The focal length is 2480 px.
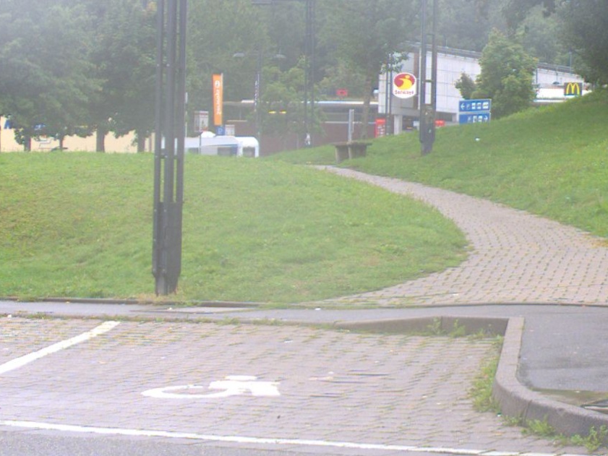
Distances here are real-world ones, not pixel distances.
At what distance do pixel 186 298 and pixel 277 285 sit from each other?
1.09 metres

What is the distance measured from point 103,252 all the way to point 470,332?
8.48m

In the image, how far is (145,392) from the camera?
16.0m

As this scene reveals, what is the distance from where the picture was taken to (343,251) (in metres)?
25.1

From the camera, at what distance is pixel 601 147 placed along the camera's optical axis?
39.8 metres

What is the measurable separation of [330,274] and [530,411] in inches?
410

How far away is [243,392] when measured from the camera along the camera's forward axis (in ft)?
52.1

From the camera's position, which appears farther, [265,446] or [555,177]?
[555,177]

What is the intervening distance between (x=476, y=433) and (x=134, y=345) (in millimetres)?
6113

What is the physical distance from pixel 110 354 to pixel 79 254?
848 cm

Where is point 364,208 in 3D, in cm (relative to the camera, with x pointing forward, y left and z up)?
(2762, -68, 22)

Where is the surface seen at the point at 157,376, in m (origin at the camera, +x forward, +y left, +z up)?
(16.85, 0.99, -1.00)

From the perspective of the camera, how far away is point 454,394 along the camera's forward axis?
1531cm

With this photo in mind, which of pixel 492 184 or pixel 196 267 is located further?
pixel 492 184

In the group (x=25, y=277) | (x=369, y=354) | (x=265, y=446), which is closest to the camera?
(x=265, y=446)

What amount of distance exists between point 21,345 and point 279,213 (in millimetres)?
8342

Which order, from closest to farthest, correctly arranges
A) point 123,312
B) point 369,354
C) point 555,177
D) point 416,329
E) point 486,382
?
point 486,382
point 369,354
point 416,329
point 123,312
point 555,177

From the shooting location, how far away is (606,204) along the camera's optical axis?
3189cm

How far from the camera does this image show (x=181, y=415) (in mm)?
14625

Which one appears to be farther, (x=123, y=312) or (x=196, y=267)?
(x=196, y=267)

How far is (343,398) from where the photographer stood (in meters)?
15.4

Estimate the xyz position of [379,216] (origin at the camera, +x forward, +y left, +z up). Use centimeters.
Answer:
(2725, -84, 12)

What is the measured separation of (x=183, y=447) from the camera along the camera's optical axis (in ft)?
42.7
